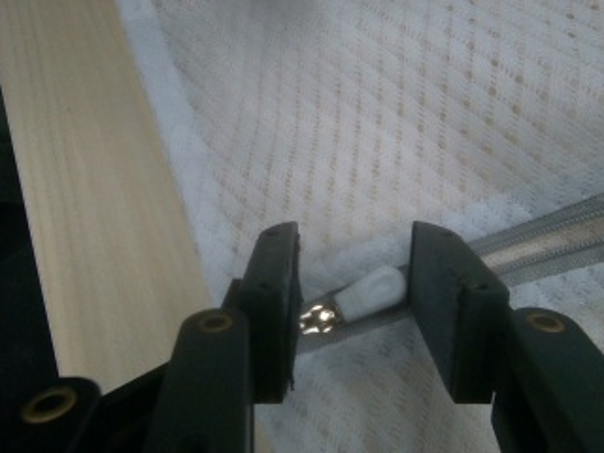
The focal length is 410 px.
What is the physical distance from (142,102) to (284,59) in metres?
0.049

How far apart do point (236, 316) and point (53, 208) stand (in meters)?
0.098

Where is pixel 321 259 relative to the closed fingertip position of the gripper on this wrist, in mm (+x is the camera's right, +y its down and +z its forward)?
(-7, 3, 7)

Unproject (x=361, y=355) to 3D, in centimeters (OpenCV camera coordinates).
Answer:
(1.6, 3.5, 11.1)

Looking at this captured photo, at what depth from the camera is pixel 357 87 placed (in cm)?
12.7

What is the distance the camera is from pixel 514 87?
0.381ft

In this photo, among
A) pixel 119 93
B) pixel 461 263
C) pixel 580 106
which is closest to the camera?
pixel 461 263

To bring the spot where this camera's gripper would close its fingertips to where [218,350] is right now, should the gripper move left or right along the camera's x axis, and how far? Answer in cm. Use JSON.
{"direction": "left", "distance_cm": 2.5}

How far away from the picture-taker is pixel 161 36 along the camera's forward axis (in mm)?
142

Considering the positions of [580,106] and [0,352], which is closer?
[580,106]

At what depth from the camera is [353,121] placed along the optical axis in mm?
125

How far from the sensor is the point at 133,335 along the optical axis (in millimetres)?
122

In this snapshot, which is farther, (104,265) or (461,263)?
(104,265)

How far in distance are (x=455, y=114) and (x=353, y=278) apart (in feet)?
0.189

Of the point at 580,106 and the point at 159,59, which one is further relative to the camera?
the point at 159,59

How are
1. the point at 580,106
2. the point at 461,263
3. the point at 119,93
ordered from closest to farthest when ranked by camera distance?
1. the point at 461,263
2. the point at 580,106
3. the point at 119,93

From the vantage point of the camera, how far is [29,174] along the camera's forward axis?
138 mm

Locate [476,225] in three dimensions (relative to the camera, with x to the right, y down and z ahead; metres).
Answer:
(0.049, 0.000, 0.113)

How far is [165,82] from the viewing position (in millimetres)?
138

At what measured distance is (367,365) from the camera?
11.0 centimetres

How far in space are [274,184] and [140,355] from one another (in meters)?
0.064

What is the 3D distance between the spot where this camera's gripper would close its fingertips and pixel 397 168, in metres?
0.029

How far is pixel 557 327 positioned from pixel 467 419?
0.163 feet

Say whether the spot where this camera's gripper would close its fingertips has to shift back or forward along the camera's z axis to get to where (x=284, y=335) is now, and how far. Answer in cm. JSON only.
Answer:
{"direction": "back", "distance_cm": 4.1}

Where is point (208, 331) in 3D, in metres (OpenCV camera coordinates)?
(-0.015, 0.016, 0.065)

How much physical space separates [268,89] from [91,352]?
0.315 feet

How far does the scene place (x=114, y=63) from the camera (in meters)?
0.142
